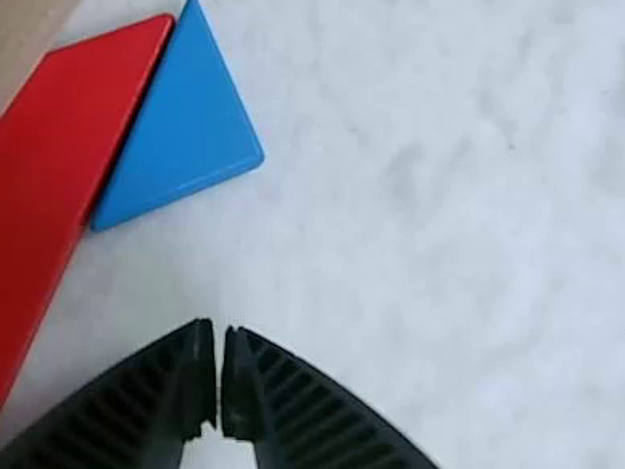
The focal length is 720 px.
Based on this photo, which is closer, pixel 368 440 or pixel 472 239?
pixel 368 440

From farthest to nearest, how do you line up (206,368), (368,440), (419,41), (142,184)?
1. (419,41)
2. (142,184)
3. (206,368)
4. (368,440)

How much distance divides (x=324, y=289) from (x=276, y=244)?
0.058ft

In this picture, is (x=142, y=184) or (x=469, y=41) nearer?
(x=142, y=184)

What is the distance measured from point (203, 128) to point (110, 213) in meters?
0.03

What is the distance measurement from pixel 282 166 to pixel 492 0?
0.08m

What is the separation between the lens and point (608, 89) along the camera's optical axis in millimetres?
215

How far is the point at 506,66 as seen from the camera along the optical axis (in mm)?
210

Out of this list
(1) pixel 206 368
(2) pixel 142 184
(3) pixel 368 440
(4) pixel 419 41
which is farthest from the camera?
(4) pixel 419 41

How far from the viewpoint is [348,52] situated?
203 mm

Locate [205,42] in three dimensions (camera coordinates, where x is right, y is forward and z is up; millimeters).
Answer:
(-27, 183, 49)

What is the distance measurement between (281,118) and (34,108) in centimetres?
6.4

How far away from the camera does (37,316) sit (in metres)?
0.17

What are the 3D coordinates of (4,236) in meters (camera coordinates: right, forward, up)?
(-0.072, 0.166, 0.000)

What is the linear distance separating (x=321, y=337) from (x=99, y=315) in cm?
5.9

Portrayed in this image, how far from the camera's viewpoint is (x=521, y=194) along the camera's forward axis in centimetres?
20.8

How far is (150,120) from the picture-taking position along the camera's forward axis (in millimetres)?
177

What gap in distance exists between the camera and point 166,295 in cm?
18.8

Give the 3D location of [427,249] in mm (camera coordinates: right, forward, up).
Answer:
(31, 202, -4)

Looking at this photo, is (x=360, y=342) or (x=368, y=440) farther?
(x=360, y=342)

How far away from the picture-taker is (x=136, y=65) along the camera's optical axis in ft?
0.58

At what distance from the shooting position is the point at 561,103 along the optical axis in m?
0.21

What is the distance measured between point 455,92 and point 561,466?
4.18 inches
